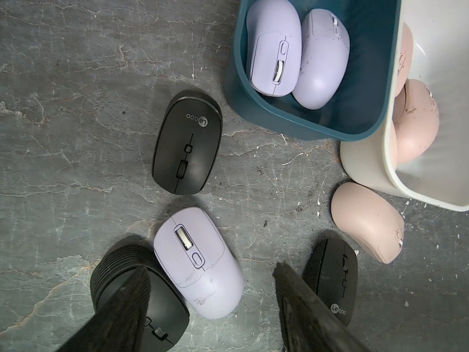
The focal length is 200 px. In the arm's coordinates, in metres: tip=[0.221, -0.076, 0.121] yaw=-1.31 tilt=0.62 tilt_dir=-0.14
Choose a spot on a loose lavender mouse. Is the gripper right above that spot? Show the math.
Loose lavender mouse: pixel (197, 262)
Spot straight below the gripper: (188, 238)
Error right in the picture ≈ 0.008 m
Error up in the picture ≈ -0.019 m
Picture right, in the arm's axes = (cos(yaw), sin(yaw)) = (cos(-1.31), sin(-1.31)) = (0.258, -0.966)
Picture up, in the arm's axes = (-sin(yaw), cos(yaw)) = (0.966, 0.258)
Move = error right * picture right + error up * picture up = 0.008 * (0.258, -0.966) + (-0.019) * (0.966, 0.258) = (-0.016, -0.013) m
Target = tip + move = (0.221, -0.076) + (-0.016, -0.013) = (0.205, -0.089) m
Distance to move = sqrt((-0.016)^2 + (-0.013)^2) = 0.021 m
Lined up (within 0.02 m)? 0.021 >= 0.02, so no
